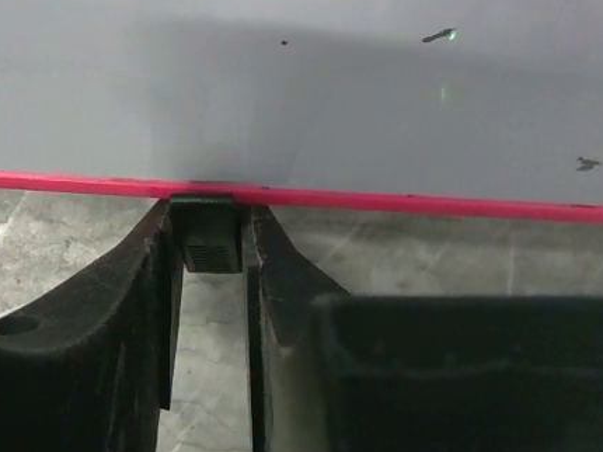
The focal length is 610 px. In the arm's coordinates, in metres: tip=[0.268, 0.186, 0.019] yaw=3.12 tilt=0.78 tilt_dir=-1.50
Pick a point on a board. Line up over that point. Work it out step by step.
Board: at (396, 10)
Spot straight below the gripper: (216, 218)
Gap right in the picture ~ 0.044 m
Gap up in the picture ~ 0.050 m
Picture right, in the arm's axes = (cos(yaw), sin(yaw)) = (cos(3.12), sin(3.12)) = (-1.000, 0.022)
Picture up, in the arm's axes = (-sin(yaw), cos(yaw)) = (-0.022, -1.000)
Move = gap right * picture right + gap up * picture up = 0.044 * (-1.000, 0.022) + 0.050 * (-0.022, -1.000) = (-0.045, -0.049) m
Goal = tip + move = (0.268, 0.186) + (-0.045, -0.049) = (0.223, 0.137) m
Distance to move = sqrt((-0.045)**2 + (-0.049)**2) = 0.067 m
Lined up to begin with (within 0.02 m)? 0.067 >= 0.02, so no
